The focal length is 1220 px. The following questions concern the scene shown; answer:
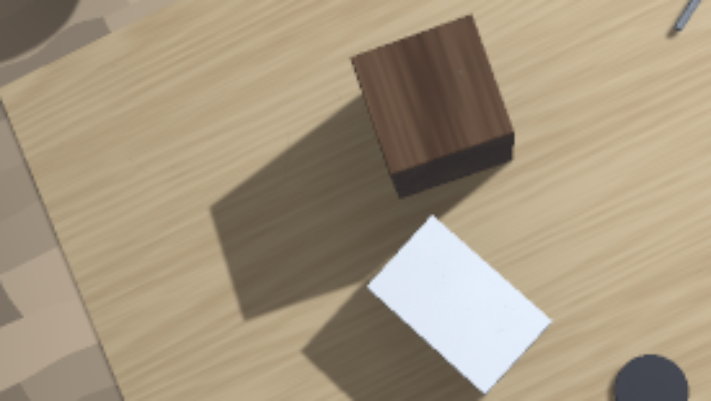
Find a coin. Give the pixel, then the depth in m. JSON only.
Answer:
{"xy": [652, 389], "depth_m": 0.405}

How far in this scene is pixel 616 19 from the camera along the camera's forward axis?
431 mm

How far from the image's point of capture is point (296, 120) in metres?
0.438

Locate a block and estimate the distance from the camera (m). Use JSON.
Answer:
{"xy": [458, 303], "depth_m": 0.400}

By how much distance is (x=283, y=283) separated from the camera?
427mm

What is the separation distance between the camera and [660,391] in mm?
404
